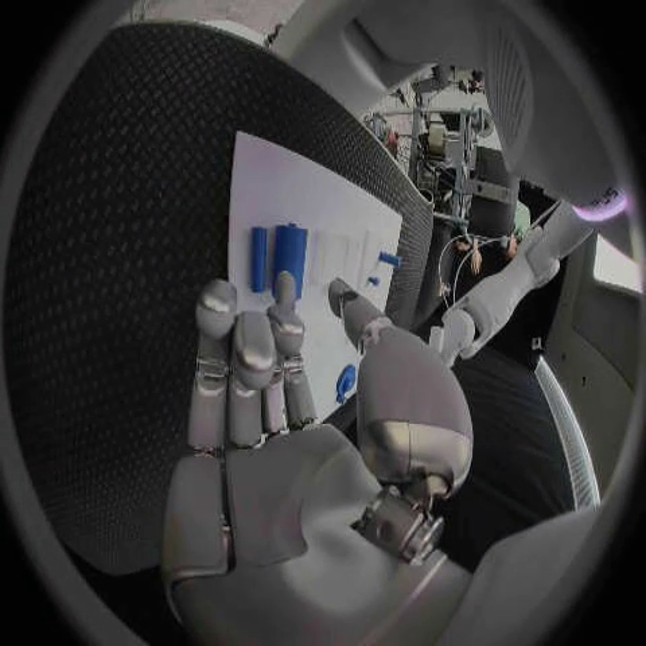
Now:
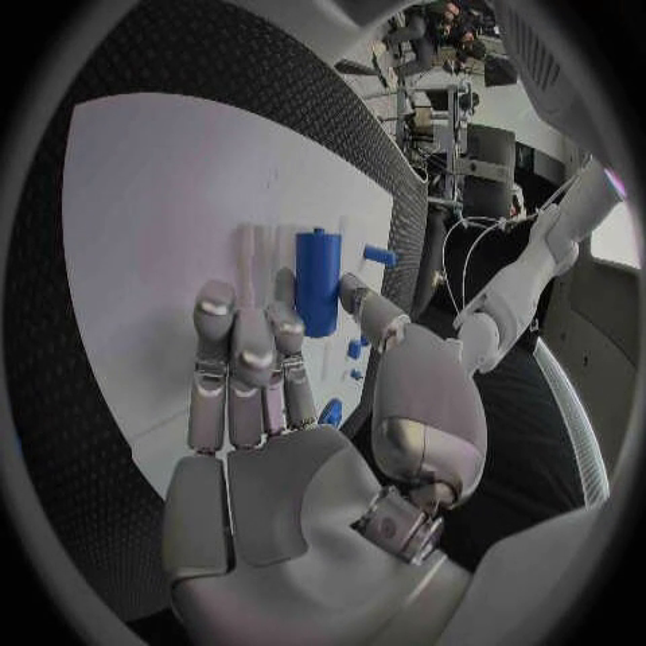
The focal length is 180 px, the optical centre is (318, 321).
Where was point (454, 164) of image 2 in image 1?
[462, 184]
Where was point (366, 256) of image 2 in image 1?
[380, 262]
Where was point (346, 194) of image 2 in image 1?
[367, 217]
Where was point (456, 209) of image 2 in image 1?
[462, 225]
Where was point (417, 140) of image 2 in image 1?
[430, 159]
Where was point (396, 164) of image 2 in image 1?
[404, 189]
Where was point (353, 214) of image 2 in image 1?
[370, 231]
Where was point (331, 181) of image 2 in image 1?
[358, 209]
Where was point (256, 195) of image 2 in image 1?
[317, 217]
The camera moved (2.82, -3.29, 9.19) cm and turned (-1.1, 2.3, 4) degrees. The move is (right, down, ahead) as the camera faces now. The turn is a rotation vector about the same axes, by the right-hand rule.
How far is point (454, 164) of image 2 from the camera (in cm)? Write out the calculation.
Same point in image 1: (462, 184)
Lens distortion: too large to triangulate
Depth by eye ≈ 70.4 cm
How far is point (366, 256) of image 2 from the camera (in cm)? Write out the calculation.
Same point in image 1: (380, 262)
Lens distortion: too large to triangulate
Depth by eye ≈ 23.8 cm
